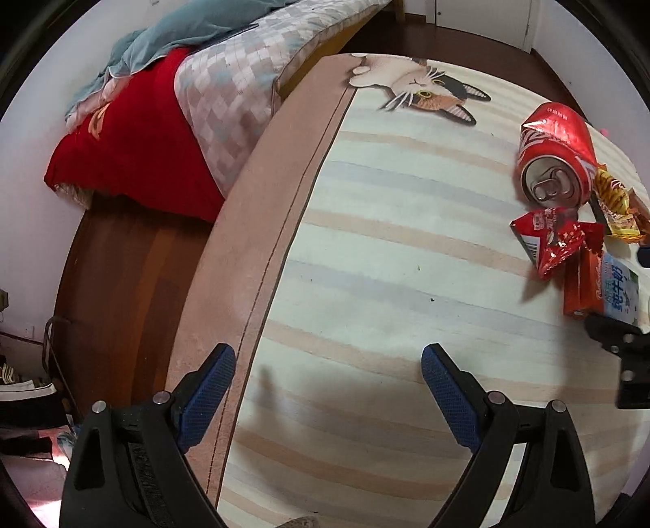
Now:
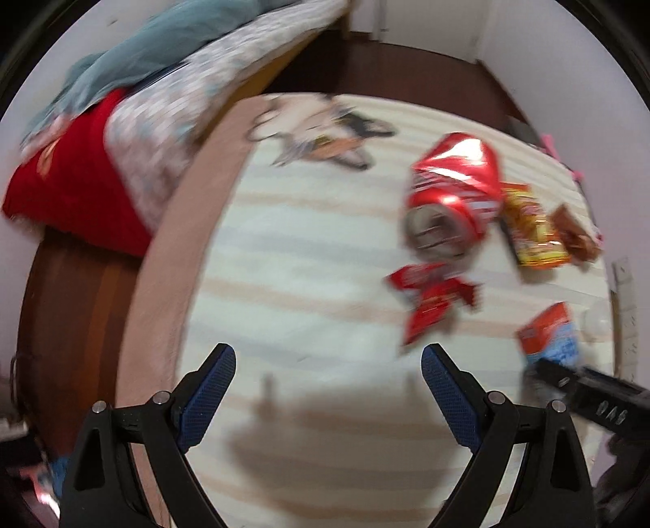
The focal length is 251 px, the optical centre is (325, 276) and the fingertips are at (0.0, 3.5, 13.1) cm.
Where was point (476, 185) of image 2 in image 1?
[579, 147]
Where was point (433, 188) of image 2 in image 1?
[547, 143]
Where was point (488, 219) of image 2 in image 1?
[592, 180]
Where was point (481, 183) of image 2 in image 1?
[582, 146]
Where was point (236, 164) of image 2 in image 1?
[337, 106]
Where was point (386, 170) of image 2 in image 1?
[489, 129]
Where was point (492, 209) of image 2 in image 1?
[593, 172]
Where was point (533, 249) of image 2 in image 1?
[616, 223]
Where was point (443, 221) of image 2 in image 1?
[555, 175]
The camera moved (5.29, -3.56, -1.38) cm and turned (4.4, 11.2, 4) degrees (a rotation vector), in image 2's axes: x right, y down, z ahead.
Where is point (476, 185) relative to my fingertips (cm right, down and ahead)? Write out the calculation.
In image 1: (579, 147)
Lens distortion: too large to triangulate
Depth ≈ 15.6 cm
Right of the camera ≈ 11.5 cm
Down from the camera ≈ -6.9 cm
Offset = (right, down, depth) - fingertips = (11.5, -6.9, 15.6) - (0.0, 3.5, 13.1) = (11.5, -10.4, 2.5) cm
Is that point where the fingertips would close? no
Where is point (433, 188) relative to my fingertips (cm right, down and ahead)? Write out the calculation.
In image 1: (547, 143)
Lens distortion: too large to triangulate
Depth ≈ 15.9 cm
Right of the camera ≈ 7.7 cm
Down from the camera ≈ -6.3 cm
Offset = (right, down, depth) - fingertips = (7.7, -6.3, 15.9) - (0.0, 3.5, 13.1) = (7.7, -9.8, 2.8) cm
Is that point where the fingertips would close? no
